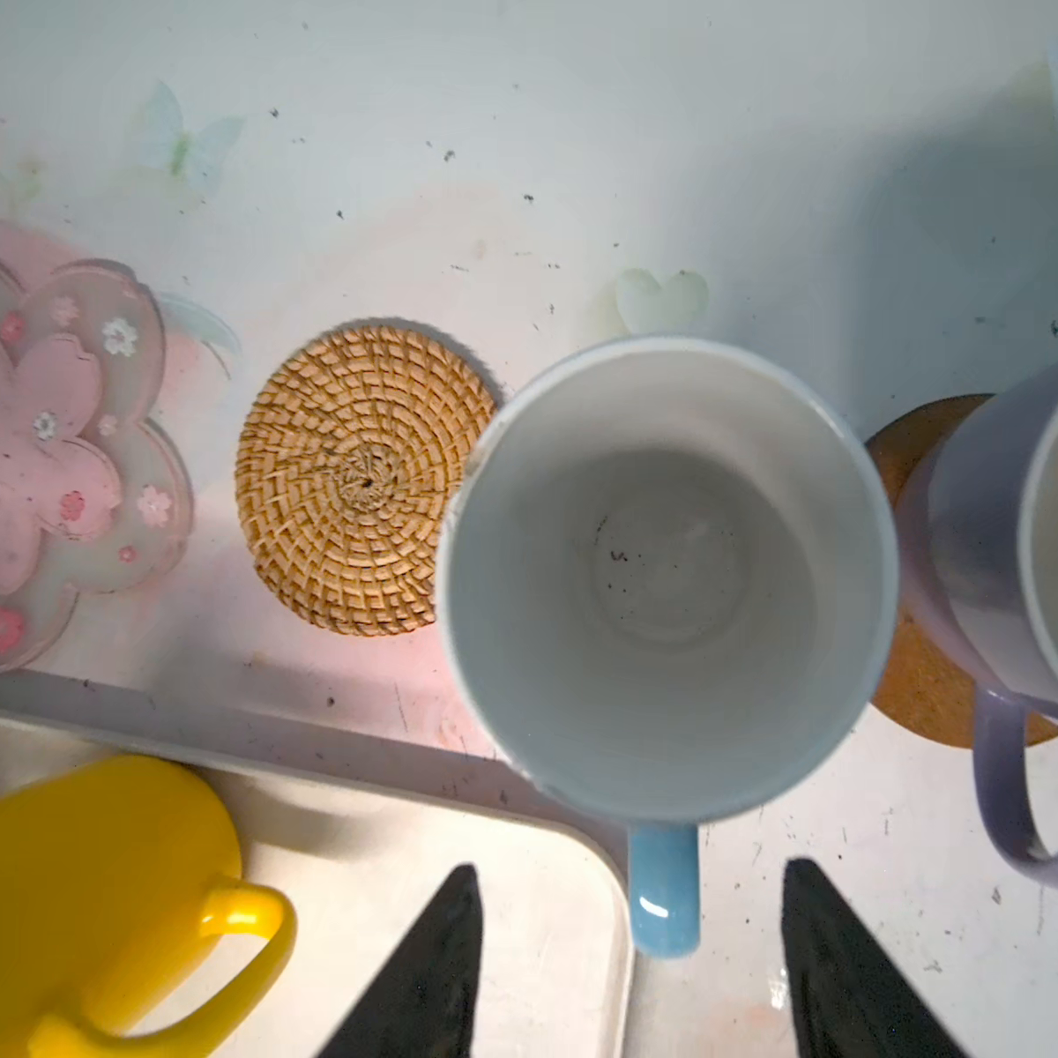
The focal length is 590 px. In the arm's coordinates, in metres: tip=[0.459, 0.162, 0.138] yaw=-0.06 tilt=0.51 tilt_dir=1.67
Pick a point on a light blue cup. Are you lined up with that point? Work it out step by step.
Light blue cup: pixel (666, 563)
Going straight down, the gripper lands at: (632, 831)
Error right in the picture ≈ 0.006 m
Error up in the picture ≈ 0.050 m
Picture right, in the arm's axes = (cos(yaw), sin(yaw)) = (cos(-0.06), sin(-0.06)) = (0.998, -0.060)
Picture up, in the arm's axes = (-sin(yaw), cos(yaw)) = (0.060, 0.998)
Move = error right · picture right + error up · picture up = 0.006 · (0.998, -0.060) + 0.050 · (0.060, 0.998) = (0.009, 0.050) m
New position = tip + move = (0.459, 0.162) + (0.009, 0.050) = (0.468, 0.212) m
Distance to move = √(0.009² + 0.050²) = 0.051 m
Lined up (within 0.02 m)? 0.051 ≥ 0.02, so no
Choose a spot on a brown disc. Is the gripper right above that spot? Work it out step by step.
Brown disc: pixel (925, 696)
Going straight down, the gripper lands at: (632, 831)
Error right in the picture ≈ 0.093 m
Error up in the picture ≈ 0.010 m
Picture right, in the arm's axes = (cos(yaw), sin(yaw)) = (cos(-0.06), sin(-0.06)) = (0.998, -0.060)
Picture up, in the arm's axes = (-sin(yaw), cos(yaw)) = (0.060, 0.998)
Move = error right · picture right + error up · picture up = 0.093 · (0.998, -0.060) + 0.010 · (0.060, 0.998) = (0.093, 0.004) m
New position = tip + move = (0.459, 0.162) + (0.093, 0.004) = (0.552, 0.166) m
Distance to move = √(0.093² + 0.004²) = 0.093 m
Lined up (within 0.02 m)? 0.093 ≥ 0.02, so no
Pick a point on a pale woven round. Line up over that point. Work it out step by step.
Pale woven round: pixel (367, 420)
Going straight down, the gripper lands at: (632, 831)
Error right in the picture ≈ -0.108 m
Error up in the picture ≈ 0.101 m
Picture right, in the arm's axes = (cos(yaw), sin(yaw)) = (cos(-0.06), sin(-0.06)) = (0.998, -0.060)
Picture up, in the arm's axes = (-sin(yaw), cos(yaw)) = (0.060, 0.998)
Move = error right · picture right + error up · picture up = -0.108 · (0.998, -0.060) + 0.101 · (0.060, 0.998) = (-0.102, 0.107) m
New position = tip + move = (0.459, 0.162) + (-0.102, 0.107) = (0.357, 0.269) m
Distance to move = √((-0.102)² + 0.107²) = 0.148 m
Lined up before moving (within 0.02 m)? 0.148 ≥ 0.02, so no
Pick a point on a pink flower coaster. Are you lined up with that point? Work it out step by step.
Pink flower coaster: pixel (8, 479)
Going straight down, the gripper lands at: (632, 831)
Error right in the picture ≈ -0.262 m
Error up in the picture ≈ 0.081 m
Picture right, in the arm's axes = (cos(yaw), sin(yaw)) = (cos(-0.06), sin(-0.06)) = (0.998, -0.060)
Picture up, in the arm's axes = (-sin(yaw), cos(yaw)) = (0.060, 0.998)
Move = error right · picture right + error up · picture up = -0.262 · (0.998, -0.060) + 0.081 · (0.060, 0.998) = (-0.257, 0.097) m
New position = tip + move = (0.459, 0.162) + (-0.257, 0.097) = (0.202, 0.259) m
Distance to move = √((-0.257)² + 0.097²) = 0.275 m
Lined up (within 0.02 m)? 0.275 ≥ 0.02, so no
